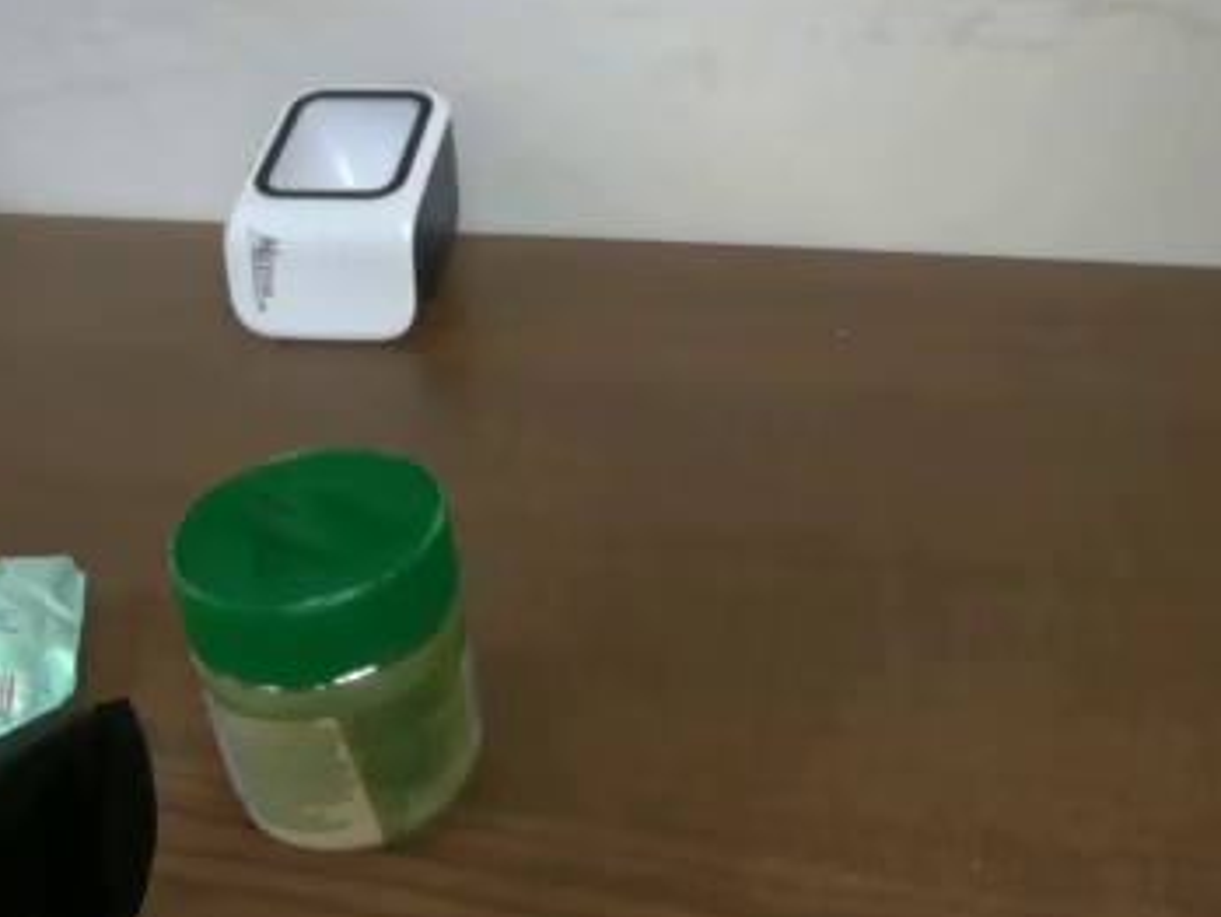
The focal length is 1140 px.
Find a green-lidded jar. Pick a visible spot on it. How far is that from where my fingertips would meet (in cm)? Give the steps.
Where the fingertips would meet: at (676, 780), depth ~ 9.5 cm
Green-lidded jar: at (313, 554), depth ~ 26.2 cm
Forward = object depth - fingertip depth = 26.2 - 9.5 = 16.7 cm
Right of the fingertips ~ -8.4 cm
Down from the fingertips ~ 0.9 cm
Distance = sqrt(forward**2 + right**2 + down**2) = sqrt(16.7**2 + (-8.4)**2 + 0.9**2) = 18.7 cm
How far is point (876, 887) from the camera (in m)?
0.281
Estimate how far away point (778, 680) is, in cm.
34.3
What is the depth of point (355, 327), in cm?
53.6
